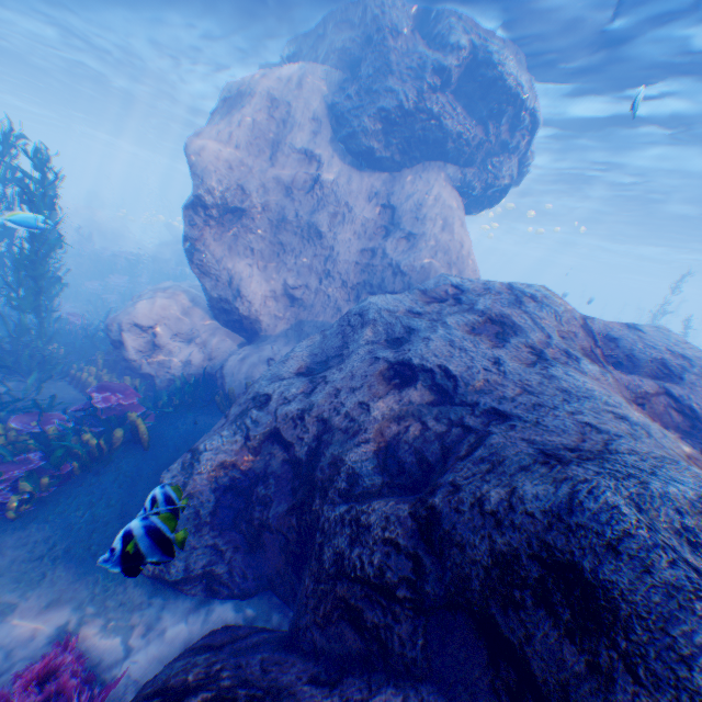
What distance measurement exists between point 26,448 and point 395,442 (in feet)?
18.7

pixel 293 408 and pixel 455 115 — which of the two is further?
pixel 455 115

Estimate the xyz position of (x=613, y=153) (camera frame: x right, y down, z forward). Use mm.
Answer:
(12548, -9457, 16766)

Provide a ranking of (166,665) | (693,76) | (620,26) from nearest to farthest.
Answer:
(166,665) → (620,26) → (693,76)

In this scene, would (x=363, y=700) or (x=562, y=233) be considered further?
(x=562, y=233)

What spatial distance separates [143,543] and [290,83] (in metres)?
12.4

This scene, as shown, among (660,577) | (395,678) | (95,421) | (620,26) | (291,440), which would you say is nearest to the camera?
(660,577)

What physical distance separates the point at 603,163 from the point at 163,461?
77.1ft

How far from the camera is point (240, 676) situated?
3152 millimetres

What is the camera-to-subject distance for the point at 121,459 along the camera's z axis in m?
6.35

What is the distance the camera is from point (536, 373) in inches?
199

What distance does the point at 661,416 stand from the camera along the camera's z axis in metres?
5.44

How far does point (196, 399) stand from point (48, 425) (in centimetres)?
266

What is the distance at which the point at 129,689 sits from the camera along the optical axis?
350cm

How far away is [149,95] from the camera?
2422 cm

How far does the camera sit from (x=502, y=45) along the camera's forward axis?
10.9 m

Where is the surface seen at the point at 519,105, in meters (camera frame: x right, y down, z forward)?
(4.94, -7.19, 10.29)

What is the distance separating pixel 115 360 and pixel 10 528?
5.59m

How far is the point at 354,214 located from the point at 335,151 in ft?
6.83

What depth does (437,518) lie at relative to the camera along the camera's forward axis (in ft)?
11.1

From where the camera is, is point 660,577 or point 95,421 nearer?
point 660,577

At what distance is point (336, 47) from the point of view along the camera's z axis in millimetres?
11297

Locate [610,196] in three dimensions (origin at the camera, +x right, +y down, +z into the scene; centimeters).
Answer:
(1706, -1013, 2308)
